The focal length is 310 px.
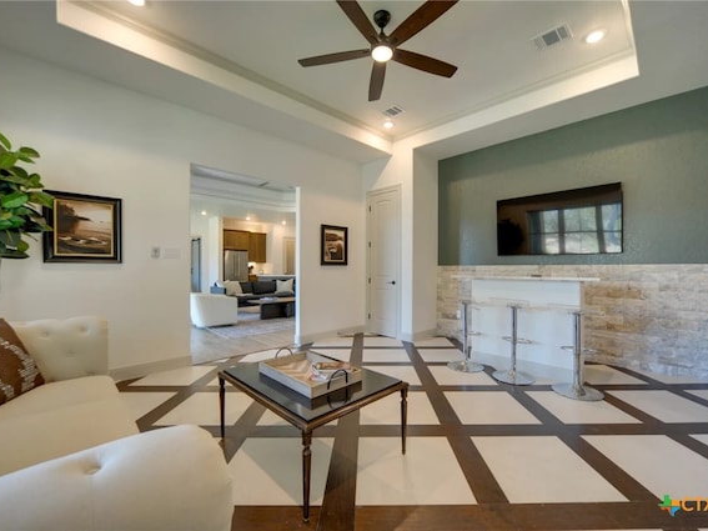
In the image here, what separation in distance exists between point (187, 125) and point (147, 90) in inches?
18.0

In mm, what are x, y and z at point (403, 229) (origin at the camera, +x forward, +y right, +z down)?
(4843, 797, -566)

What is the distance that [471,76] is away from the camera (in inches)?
130

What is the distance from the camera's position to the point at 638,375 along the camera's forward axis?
3141mm

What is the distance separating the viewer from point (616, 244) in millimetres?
3475

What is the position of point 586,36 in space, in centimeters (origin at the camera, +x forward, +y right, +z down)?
(269, 208, -204)

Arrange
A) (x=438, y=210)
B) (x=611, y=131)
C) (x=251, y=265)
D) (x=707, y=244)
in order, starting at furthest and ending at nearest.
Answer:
(x=251, y=265), (x=438, y=210), (x=611, y=131), (x=707, y=244)

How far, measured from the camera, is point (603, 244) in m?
3.56

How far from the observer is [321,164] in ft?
16.1

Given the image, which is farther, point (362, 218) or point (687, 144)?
point (362, 218)

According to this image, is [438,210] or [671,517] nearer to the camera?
[671,517]

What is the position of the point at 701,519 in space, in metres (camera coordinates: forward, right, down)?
(1.39, 1.64, 1.19)

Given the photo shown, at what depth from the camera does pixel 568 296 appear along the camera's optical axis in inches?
118

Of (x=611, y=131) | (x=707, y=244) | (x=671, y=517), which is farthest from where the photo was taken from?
(x=611, y=131)

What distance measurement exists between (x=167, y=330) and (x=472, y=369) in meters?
3.38

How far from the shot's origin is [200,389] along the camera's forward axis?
2957 mm

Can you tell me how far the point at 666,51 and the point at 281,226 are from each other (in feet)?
34.1

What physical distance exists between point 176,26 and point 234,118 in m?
1.12

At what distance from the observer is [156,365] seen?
3.39 m

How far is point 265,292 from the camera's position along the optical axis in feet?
28.9

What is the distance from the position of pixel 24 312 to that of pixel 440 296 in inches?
192

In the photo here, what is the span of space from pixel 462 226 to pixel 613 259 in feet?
6.46
